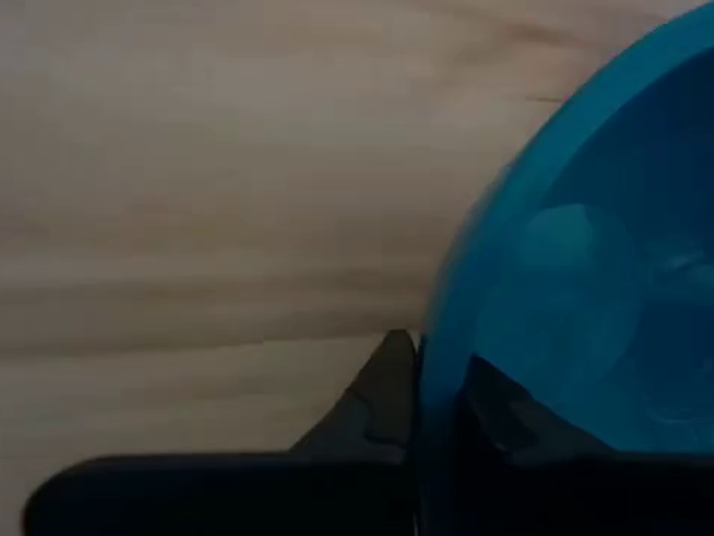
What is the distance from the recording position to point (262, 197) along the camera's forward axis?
0.14 meters

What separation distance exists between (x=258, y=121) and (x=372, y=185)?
0.132 ft

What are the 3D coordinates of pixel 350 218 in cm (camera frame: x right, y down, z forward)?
(-0.2, -1.6, 15.4)

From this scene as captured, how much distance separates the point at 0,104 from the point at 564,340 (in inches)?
5.83

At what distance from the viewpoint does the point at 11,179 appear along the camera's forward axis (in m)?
0.12

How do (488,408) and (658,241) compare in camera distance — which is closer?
(488,408)

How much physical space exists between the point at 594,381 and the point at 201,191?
116 mm

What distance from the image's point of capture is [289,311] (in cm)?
14.3

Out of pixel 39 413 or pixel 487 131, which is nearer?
pixel 39 413

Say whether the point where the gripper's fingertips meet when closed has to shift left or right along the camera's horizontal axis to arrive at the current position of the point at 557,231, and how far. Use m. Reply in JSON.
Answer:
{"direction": "right", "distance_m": 0.029}

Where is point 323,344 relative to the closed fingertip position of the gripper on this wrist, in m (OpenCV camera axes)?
(-0.027, 0.003, 0.037)

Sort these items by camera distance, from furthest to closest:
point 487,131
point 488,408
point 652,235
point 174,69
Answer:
point 487,131 > point 174,69 > point 652,235 > point 488,408

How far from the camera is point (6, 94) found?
0.401 ft

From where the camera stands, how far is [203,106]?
14.0 centimetres

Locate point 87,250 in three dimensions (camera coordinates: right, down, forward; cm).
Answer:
(-6.8, -0.4, 12.5)

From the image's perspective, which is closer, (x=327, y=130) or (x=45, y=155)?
(x=45, y=155)

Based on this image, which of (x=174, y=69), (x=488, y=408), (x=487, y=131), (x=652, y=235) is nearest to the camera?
(x=488, y=408)

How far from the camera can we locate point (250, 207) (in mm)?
142

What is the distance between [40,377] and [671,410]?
0.16 metres

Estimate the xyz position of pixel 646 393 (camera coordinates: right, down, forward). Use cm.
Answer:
(7.6, 3.3, 12.1)

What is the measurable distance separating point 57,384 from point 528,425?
0.11m

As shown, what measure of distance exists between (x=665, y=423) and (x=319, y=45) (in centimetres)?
15.2

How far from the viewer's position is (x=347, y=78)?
159 mm

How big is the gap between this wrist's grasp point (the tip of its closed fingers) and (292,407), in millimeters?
51

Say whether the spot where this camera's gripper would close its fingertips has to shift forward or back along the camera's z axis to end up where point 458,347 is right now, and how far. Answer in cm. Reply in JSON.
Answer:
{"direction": "back", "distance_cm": 2.7}

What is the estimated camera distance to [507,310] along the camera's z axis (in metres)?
0.11

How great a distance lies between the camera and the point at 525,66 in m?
0.19
